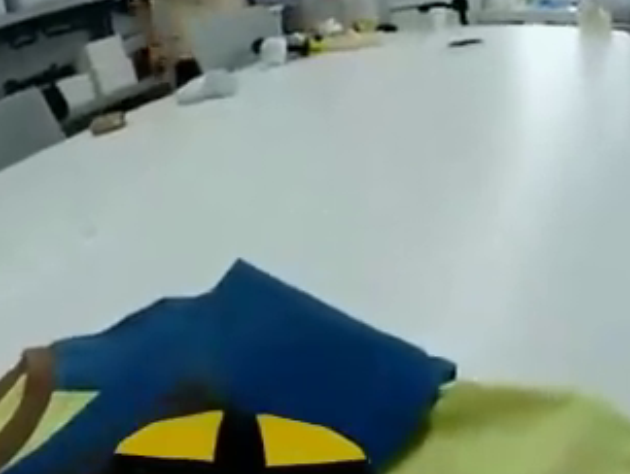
- How distant is the garment near (x=278, y=349) from the white table near (x=505, y=182)? A rough figure will do.
- 229 mm.
- How distant is the surface at (x=536, y=341) from the surface at (x=602, y=219)? A rough figure will do.
- 132 mm.
- How distant is the surface at (x=443, y=124) from the surface at (x=320, y=40)? A rough figure will do.
- 942 mm.
- How distant is the surface at (x=600, y=126) from the surface at (x=120, y=91)? A rough figure will do.
- 2146 mm.
- How far from the camera would you say the garment near (x=278, y=349) is? A rough figure will do.
- 192 mm.
- Distance of the white table near (x=505, y=182) from the lens? A rough figure will do.
- 320 mm.
